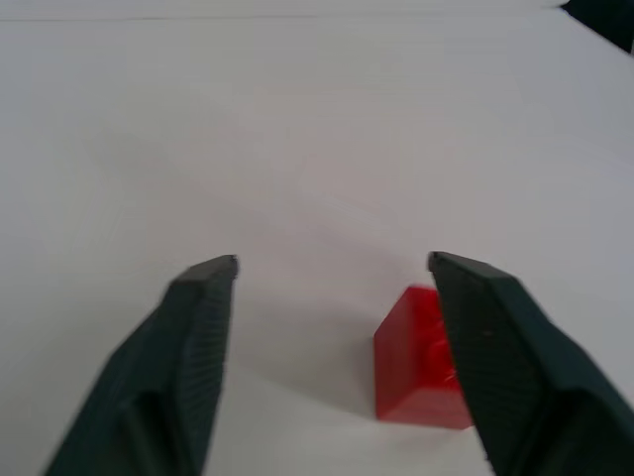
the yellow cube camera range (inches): Not in the image.
camera depth of the spot at pixel (334, 347) (inches): 5
depth at the red cube (inches): 4
